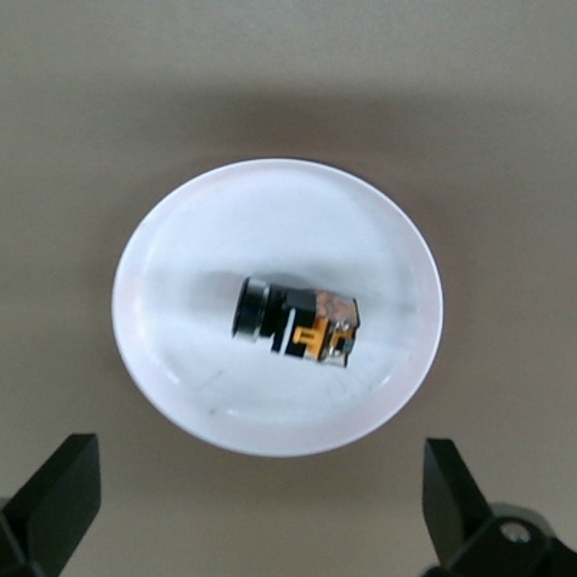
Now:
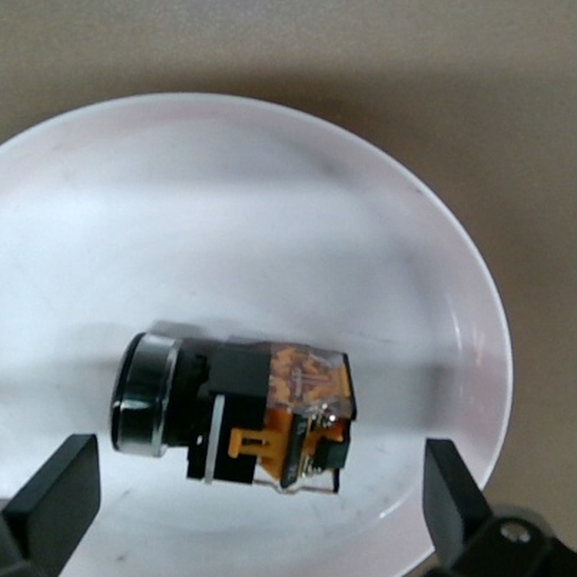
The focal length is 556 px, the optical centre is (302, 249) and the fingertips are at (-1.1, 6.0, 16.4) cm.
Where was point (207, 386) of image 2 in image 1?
[285, 304]
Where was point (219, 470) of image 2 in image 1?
[288, 349]
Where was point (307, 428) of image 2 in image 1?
[334, 331]
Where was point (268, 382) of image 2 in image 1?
[315, 306]
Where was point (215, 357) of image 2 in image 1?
[288, 292]
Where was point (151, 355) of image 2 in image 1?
[255, 290]
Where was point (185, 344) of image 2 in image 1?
[272, 285]
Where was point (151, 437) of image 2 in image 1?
[254, 331]
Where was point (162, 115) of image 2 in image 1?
[272, 167]
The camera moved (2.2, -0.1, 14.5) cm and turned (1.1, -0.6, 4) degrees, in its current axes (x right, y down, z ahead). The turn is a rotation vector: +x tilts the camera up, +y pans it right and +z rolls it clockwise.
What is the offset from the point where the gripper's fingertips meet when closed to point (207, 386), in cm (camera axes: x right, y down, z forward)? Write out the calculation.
Match in image 1: (285, 304)
Lens distortion: small
With the camera's turn undone = (285, 304) rotated by (-1.1, 0.6, -4) degrees = (295, 316)
Parallax in x = 295 - 207 = 88 px
Pixels from centre = 295 - 302 = -7 px
Depth = (focal length * move right - pixels from centre * move ahead) / parallax = (556 * 2.2 - (-7) * 14.5) / 88 = (1223.2 - (-101.5)) / 88 = 1324.7 / 88 = 15.1 cm
Right of the camera = (x - centre x) * depth / focal length = (207 - 302) * 15.1 / 556 = -2.6 cm
Down from the camera = (y - centre y) * depth / focal length = (386 - 249) * 15.1 / 556 = 3.7 cm
Offset = (right, down, depth) - fingertips = (-2.6, 3.7, 15.1) - (-1.1, 6.0, 16.4) = (-1.5, -2.3, -1.3) cm
Between the fingers? no
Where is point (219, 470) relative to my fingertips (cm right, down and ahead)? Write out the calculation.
Match in image 1: (288, 349)
Lens distortion: small
With the camera's turn undone = (288, 349) rotated by (-1.1, 0.6, -4) degrees = (301, 361)
Parallax in y = 361 - 470 = -109 px
Pixels from centre = 361 - 249 = 112 px
Depth = (focal length * move down - pixels from centre * move ahead) / parallax = (556 * (-0.1) - 112 * 14.5) / (-109) = (-55.6 - 1624) / (-109) = -1679.6 / (-109) = 15.4 cm
Right of the camera = (x - centre x) * depth / focal length = (219 - 302) * 15.4 / 556 = -2.3 cm
Down from the camera = (y - centre y) * depth / focal length = (470 - 249) * 15.4 / 556 = 6.1 cm
Offset = (right, down, depth) - fingertips = (-2.3, 6.1, 15.4) - (-1.1, 6.0, 16.4) = (-1.2, 0.1, -1.0) cm
Between the fingers? yes
